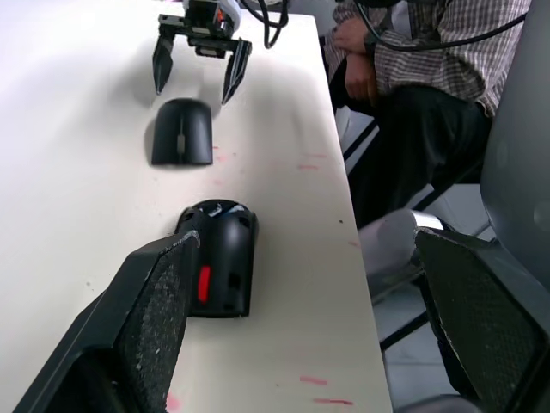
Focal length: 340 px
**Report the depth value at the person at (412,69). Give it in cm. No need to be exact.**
It's about 76 centimeters away.

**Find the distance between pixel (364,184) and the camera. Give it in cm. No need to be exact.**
Its depth is about 87 centimeters.

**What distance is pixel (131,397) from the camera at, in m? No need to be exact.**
0.06 meters from the camera.

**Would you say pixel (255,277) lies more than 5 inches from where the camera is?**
Yes.

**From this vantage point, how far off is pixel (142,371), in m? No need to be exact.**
That's 0.06 meters.

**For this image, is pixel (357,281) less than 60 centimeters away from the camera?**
Yes.

